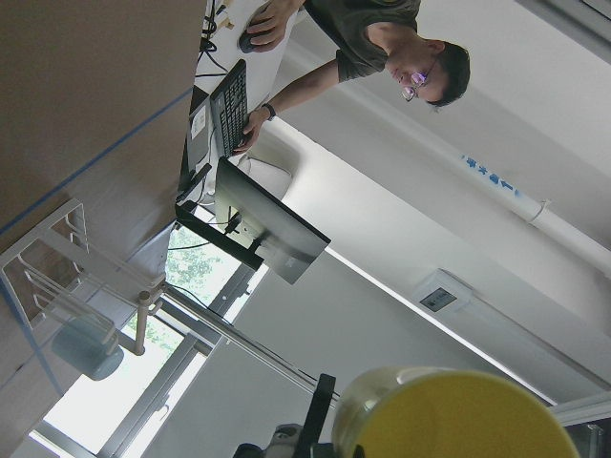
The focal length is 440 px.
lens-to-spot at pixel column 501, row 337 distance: 8.8 ft
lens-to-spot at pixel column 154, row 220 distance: 3.2 ft
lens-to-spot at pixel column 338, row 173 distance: 8.0 ft
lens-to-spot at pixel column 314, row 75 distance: 5.2 ft
